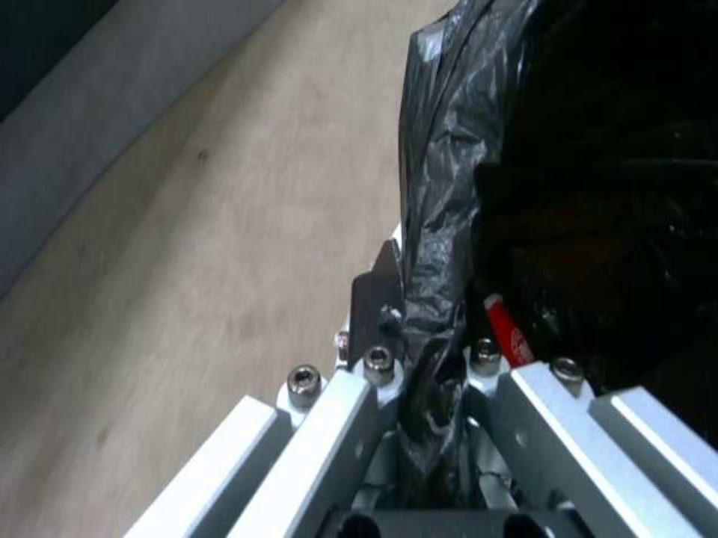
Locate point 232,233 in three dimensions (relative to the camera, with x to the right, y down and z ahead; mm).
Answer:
(-185, -42, 535)

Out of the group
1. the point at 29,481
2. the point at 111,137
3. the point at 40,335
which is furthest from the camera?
the point at 111,137

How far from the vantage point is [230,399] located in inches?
17.13

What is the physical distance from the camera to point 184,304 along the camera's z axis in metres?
0.50

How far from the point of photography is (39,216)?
0.56 metres

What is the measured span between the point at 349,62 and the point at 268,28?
202mm

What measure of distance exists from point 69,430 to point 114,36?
1.386 ft

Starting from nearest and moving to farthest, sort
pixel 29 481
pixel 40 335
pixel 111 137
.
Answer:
1. pixel 29 481
2. pixel 40 335
3. pixel 111 137

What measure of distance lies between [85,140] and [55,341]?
0.24m

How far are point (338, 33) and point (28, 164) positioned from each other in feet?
1.75

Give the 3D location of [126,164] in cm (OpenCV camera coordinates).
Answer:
(-40.0, -13.9, 62.4)

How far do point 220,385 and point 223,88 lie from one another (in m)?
0.44

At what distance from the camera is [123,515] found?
0.40 metres

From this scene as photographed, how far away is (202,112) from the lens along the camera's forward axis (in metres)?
0.66

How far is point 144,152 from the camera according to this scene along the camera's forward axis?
63.1 cm

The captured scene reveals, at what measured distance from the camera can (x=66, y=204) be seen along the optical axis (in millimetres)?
590

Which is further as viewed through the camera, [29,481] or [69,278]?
[69,278]

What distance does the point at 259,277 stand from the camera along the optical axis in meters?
0.50

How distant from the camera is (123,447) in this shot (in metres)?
0.43

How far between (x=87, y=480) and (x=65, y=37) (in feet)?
1.44

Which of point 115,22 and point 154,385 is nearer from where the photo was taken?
point 154,385

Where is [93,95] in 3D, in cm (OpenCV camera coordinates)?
(-40.7, -20.4, 55.5)

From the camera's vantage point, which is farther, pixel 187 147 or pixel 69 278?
pixel 187 147
